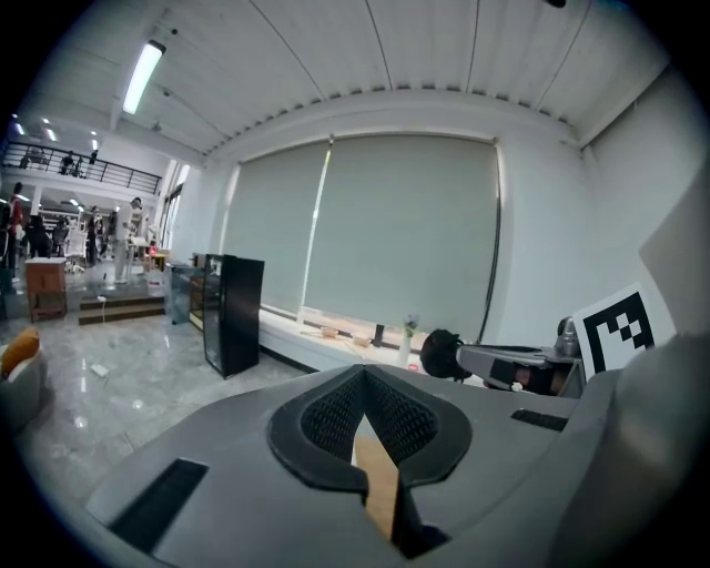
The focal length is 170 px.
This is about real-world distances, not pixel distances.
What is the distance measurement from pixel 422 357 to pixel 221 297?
64.63 inches

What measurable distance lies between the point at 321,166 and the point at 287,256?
42.54 inches

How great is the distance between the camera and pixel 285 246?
5.861 ft

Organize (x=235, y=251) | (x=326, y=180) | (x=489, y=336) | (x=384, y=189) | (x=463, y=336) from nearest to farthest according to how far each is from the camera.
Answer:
(x=489, y=336), (x=463, y=336), (x=384, y=189), (x=326, y=180), (x=235, y=251)

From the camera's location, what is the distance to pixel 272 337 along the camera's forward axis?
162.3 cm

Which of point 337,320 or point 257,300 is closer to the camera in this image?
point 257,300

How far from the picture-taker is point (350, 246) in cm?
155.5

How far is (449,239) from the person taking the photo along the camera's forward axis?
1.294 m

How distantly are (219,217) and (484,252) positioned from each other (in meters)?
3.419

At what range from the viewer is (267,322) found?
5.477 ft

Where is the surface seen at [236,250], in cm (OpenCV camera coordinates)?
(-177.6, -46.1, 206.9)

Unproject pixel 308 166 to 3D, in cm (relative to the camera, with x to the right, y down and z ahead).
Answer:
(-60.6, -134.4, 168.8)

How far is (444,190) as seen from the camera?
4.211ft

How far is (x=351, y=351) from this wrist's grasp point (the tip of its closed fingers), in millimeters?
1396

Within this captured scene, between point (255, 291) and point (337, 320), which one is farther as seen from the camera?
point (337, 320)

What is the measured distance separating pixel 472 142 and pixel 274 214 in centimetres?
229.0

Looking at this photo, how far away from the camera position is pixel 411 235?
1389 mm

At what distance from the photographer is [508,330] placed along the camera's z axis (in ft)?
3.224

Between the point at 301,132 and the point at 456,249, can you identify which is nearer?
the point at 456,249

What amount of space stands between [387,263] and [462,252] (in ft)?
2.097

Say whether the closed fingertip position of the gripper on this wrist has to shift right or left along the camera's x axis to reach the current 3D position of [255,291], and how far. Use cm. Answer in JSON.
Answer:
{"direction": "left", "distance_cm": 94.4}

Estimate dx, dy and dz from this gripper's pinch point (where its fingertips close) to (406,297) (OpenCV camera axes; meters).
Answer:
(0.384, 0.081, 1.307)

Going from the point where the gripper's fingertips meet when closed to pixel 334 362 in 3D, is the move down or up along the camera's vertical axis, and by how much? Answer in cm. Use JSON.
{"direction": "down", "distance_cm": 66.0}

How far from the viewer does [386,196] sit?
1437 mm

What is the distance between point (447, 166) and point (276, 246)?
1.969 metres

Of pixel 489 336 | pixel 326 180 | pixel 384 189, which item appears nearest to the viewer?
pixel 489 336

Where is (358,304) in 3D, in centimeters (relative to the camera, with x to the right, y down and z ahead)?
(-2.0, 20.7, 154.6)
